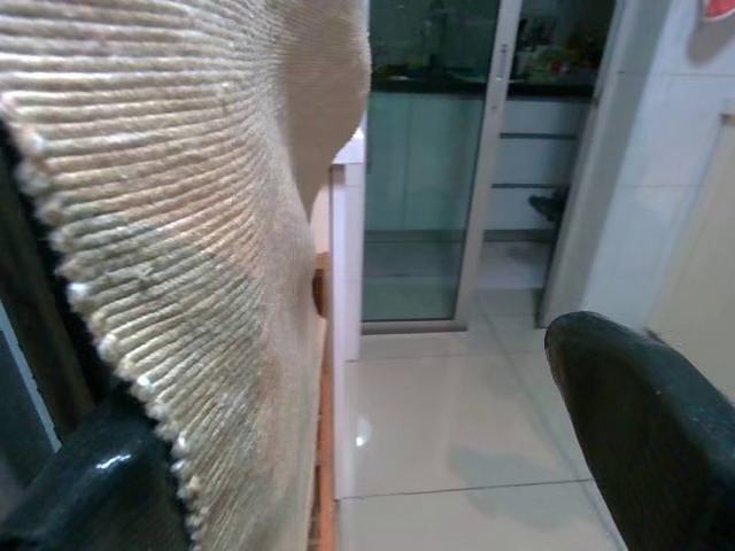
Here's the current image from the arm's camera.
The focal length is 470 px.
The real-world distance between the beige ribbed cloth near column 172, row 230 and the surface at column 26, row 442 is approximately 6 cm.
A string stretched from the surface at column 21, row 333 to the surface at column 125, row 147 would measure 3 cm.
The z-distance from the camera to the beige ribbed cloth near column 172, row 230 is 7 cm.
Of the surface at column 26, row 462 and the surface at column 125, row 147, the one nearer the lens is the surface at column 125, row 147.
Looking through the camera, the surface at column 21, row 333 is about 7 cm away.
